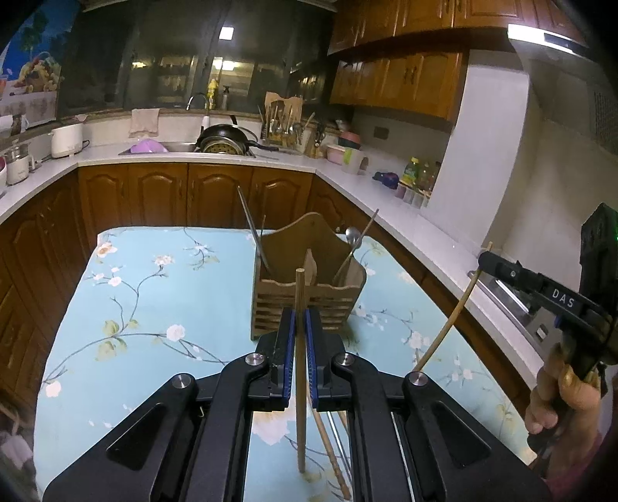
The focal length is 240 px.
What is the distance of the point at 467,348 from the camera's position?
1.274 ft

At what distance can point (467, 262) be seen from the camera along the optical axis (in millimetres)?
650

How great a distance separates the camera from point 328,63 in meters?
1.51

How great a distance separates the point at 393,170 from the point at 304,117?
75.2 cm

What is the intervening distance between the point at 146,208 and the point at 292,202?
0.85 m

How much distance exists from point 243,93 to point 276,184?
0.90 metres

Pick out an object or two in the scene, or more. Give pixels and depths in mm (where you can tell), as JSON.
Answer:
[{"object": "pan", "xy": [220, 130], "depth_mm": 1153}, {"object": "floral tablecloth", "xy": [154, 293], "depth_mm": 361}, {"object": "spoon", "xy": [351, 235], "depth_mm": 355}, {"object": "wooden utensil holder", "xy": [309, 297]}]

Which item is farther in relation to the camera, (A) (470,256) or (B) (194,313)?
(A) (470,256)

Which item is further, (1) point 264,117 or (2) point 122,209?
(1) point 264,117

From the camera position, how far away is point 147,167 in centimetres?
100.0

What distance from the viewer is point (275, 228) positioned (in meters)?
1.45

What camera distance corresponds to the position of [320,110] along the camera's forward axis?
1725 mm

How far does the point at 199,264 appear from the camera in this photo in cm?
45.5

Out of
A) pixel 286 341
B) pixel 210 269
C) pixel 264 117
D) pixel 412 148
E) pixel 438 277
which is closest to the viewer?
pixel 286 341

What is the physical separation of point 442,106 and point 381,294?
0.87 meters

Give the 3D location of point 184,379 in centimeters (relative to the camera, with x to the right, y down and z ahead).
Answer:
(-3.6, 4.0, 6.2)

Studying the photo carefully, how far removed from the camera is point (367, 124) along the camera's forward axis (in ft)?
5.45

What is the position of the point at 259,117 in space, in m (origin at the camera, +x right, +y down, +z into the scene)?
(-0.265, -0.950, 1.461)
